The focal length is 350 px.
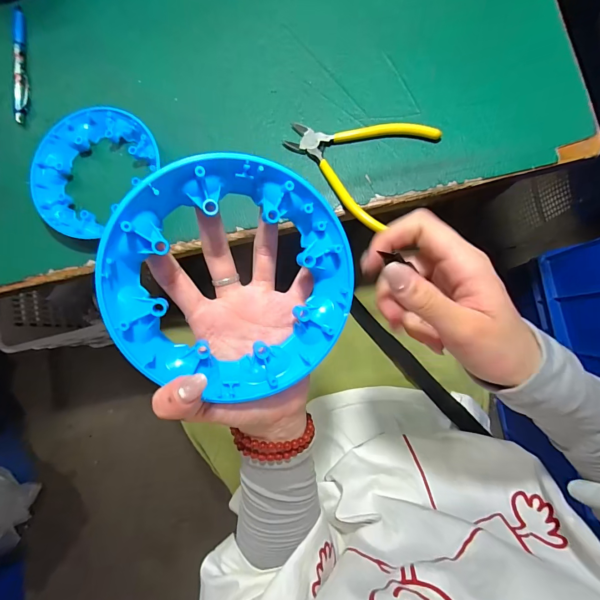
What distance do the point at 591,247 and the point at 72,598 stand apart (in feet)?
6.01

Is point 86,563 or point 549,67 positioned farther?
point 86,563

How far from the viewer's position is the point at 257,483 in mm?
274

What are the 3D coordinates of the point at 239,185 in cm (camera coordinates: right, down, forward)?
(-3.5, -6.6, 20.0)

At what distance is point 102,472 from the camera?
46.34 inches

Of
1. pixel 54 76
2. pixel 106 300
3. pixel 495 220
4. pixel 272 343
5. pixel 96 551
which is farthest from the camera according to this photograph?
pixel 96 551

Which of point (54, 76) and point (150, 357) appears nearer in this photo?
point (150, 357)

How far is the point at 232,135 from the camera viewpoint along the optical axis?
0.37 meters

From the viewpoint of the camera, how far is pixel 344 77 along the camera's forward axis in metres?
0.36

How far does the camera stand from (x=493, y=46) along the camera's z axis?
13.59 inches

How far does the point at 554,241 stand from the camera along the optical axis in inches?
42.36

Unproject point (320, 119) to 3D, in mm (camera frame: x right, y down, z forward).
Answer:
(21, -185, 357)

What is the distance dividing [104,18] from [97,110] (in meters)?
0.15

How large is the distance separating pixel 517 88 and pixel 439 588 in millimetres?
435

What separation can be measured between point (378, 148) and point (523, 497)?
0.36 metres

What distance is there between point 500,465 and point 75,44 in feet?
2.16

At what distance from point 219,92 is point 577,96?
0.36 m

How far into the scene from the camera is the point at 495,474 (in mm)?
339

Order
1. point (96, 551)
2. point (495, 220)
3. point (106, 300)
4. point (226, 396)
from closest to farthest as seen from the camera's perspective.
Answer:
point (106, 300), point (226, 396), point (495, 220), point (96, 551)

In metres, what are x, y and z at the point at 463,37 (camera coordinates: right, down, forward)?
(0.164, -0.263, 0.347)

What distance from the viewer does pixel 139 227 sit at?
0.18 meters

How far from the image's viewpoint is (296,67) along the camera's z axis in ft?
1.22

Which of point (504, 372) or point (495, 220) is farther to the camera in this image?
point (495, 220)
